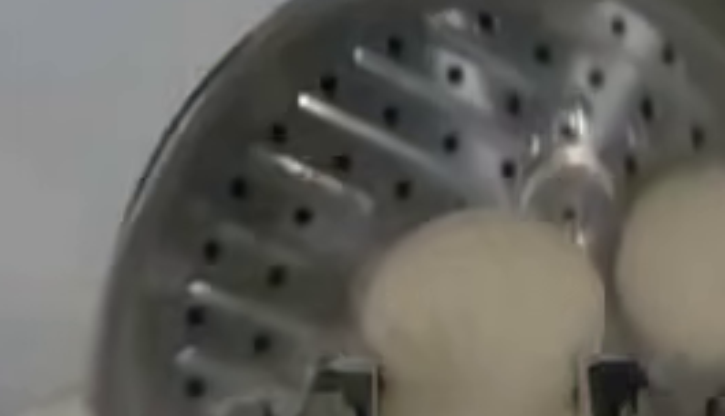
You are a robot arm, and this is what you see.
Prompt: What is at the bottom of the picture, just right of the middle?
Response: A smooth, pale, rounded object

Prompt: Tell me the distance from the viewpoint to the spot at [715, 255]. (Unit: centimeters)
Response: approx. 31.0 centimeters

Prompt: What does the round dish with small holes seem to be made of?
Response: It seems to be made of shiny metal.

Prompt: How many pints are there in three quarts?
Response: There are six pints in three quarts.

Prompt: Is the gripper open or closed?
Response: The gripper is open.

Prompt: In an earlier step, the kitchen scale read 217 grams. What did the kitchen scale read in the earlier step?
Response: 217 grams

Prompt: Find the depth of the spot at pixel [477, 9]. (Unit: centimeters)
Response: approx. 32.1 centimeters

